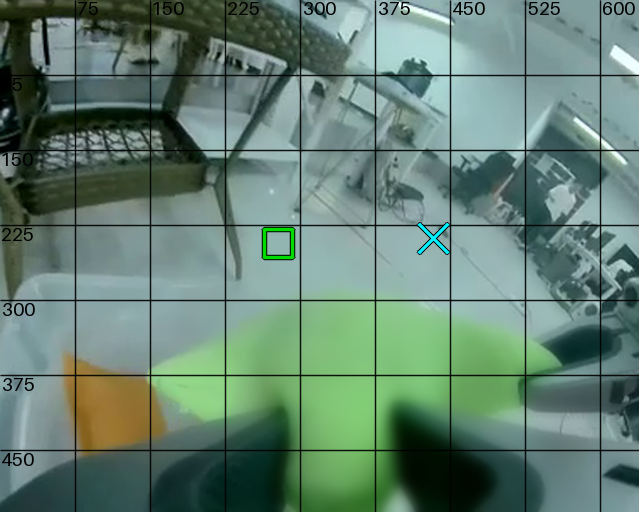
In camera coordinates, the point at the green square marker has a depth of 0.996 m.
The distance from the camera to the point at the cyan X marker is 1.779 m.
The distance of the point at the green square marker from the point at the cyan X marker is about 1.276 m.
